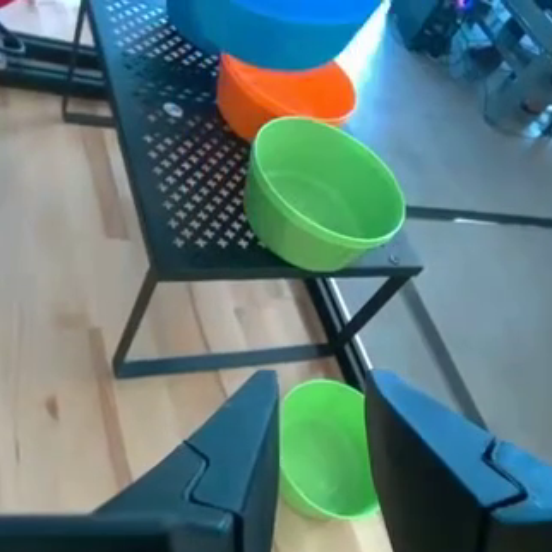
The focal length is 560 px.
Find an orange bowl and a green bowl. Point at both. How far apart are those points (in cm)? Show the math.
Orange bowl: at (316, 95), depth ≈ 47.5 cm
Green bowl: at (324, 203), depth ≈ 44.2 cm
Difference in the image plane ≈ 9.8 cm
Depth difference = 47.5 - 44.2 = 3.3 cm
Straight-line distance = √(difference in the image plane² + depth difference²) = √(9.8² + 3.3²) = 10.3 cm
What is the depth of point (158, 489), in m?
0.06
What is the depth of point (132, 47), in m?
0.46
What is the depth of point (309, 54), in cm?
40.1
